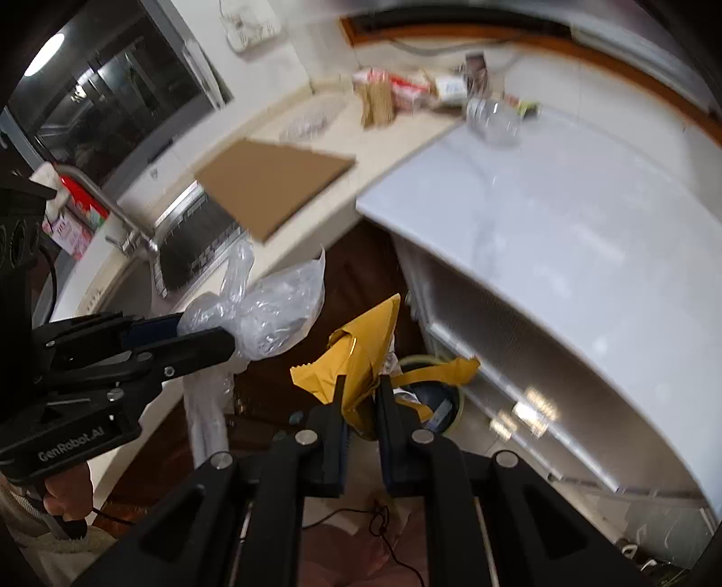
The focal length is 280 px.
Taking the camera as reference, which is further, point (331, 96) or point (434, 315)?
point (331, 96)

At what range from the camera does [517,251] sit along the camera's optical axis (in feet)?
0.67

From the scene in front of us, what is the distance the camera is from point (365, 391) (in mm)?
105

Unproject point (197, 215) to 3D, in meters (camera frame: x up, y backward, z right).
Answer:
(0.214, -0.517, -0.368)

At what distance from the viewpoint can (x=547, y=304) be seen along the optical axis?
177 mm

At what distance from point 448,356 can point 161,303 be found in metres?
0.60

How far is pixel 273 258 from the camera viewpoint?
0.954 feet

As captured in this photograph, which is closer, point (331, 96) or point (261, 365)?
point (261, 365)

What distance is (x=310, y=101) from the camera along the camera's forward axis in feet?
1.90

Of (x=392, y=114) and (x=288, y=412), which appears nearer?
(x=392, y=114)

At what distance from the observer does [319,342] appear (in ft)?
1.52

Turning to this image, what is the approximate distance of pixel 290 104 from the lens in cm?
60.8

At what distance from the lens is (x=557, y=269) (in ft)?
0.61

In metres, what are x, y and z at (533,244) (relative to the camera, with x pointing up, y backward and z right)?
(0.057, -0.202, 0.149)

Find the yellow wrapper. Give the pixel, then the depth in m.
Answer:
(361,357), 0.110 m

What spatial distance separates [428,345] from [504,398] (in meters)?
0.22

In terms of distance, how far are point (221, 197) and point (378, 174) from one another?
0.958ft

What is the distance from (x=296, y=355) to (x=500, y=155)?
1.371 ft
